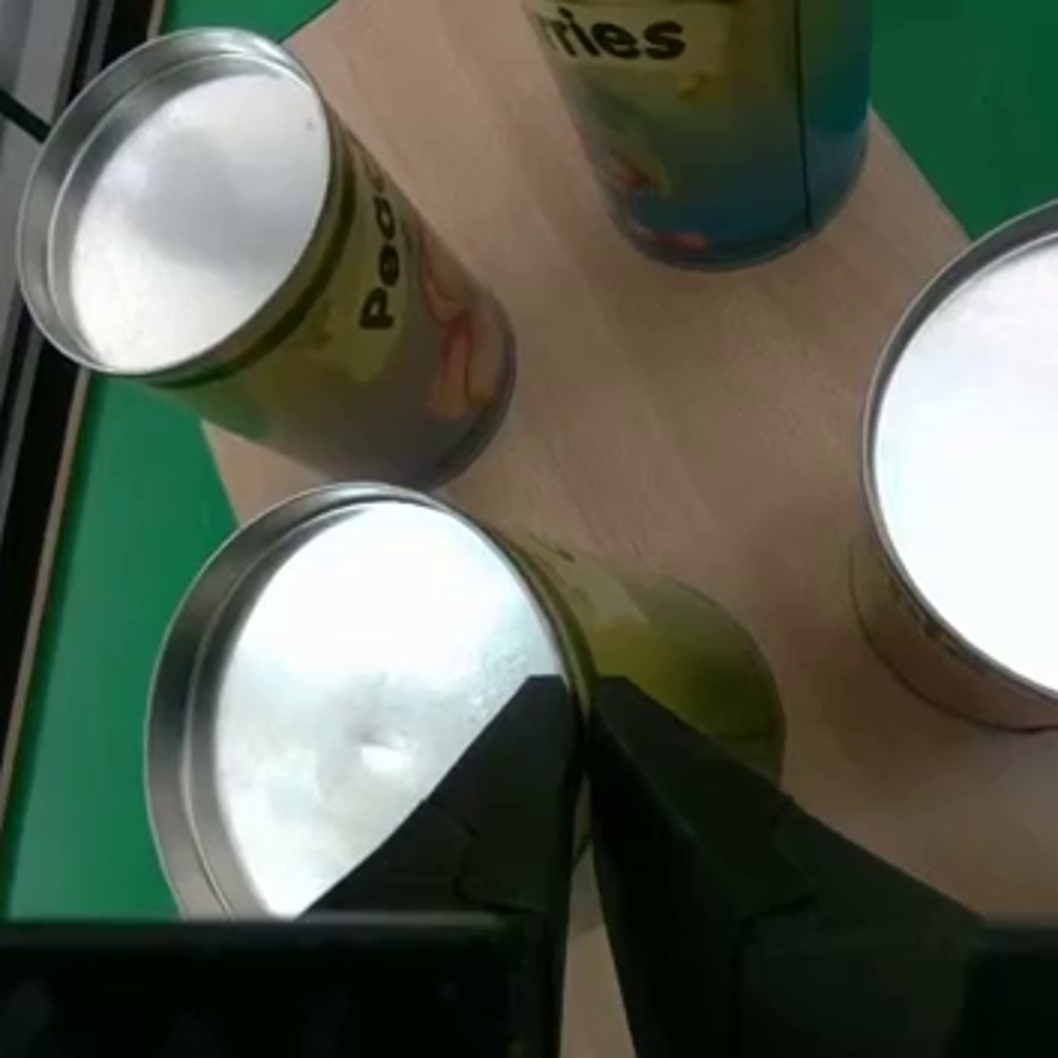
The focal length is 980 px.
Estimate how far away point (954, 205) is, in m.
0.266
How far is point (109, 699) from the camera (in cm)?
33.0
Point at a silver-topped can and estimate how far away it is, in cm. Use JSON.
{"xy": [238, 271], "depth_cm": 16.4}
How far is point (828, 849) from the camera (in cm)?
6.7
